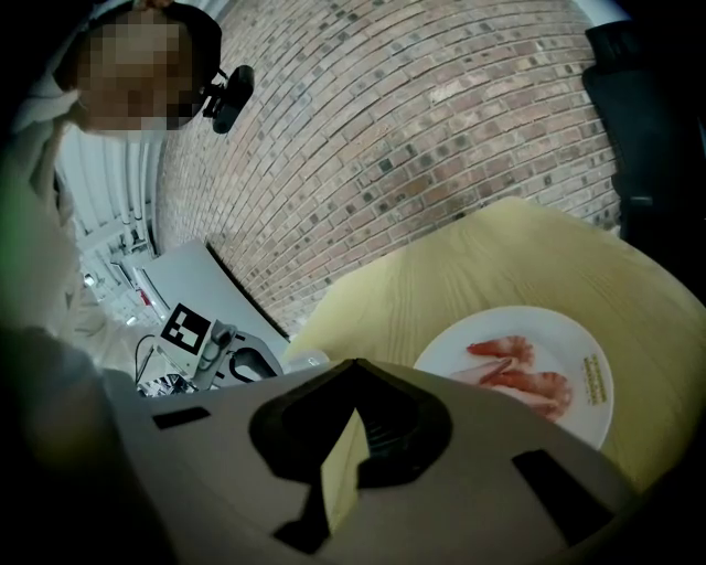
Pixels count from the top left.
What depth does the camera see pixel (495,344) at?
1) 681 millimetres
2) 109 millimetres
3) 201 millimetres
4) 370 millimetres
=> 2
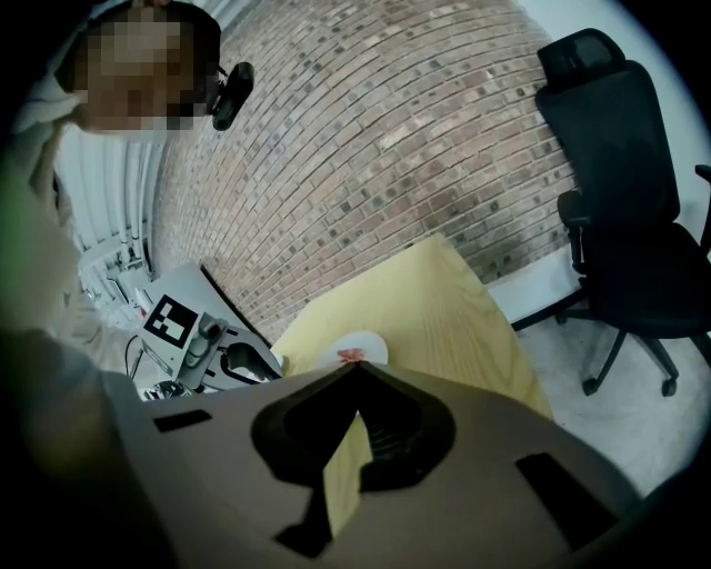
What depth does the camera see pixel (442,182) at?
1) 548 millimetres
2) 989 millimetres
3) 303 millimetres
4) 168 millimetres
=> 1
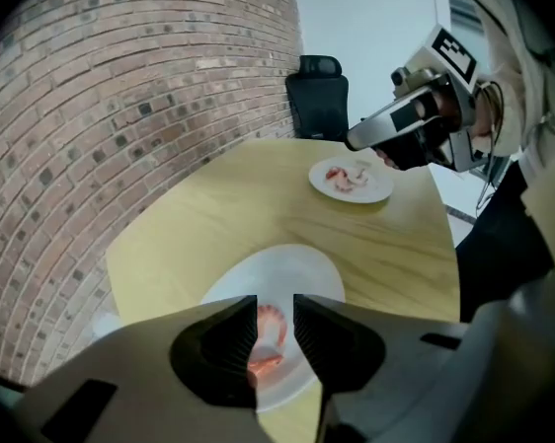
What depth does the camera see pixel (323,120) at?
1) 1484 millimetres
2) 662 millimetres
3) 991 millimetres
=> 3
